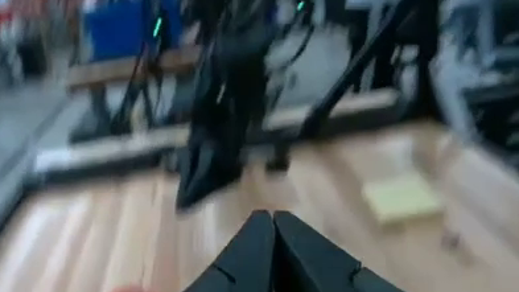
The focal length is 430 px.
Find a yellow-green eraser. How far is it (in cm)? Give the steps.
Location: (403, 200)
Edge pixels: (370, 206), (433, 190)
Apparent span = √((433 − 370)² + (206 − 190)²) = 65 px
Real span ≈ 8.5 cm
Distance = focal length × real span ÷ apparent span = 430 × 8.5 ÷ 65 = 56.2 cm
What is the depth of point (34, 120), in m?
4.17
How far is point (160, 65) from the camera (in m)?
1.69
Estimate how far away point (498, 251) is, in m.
0.45
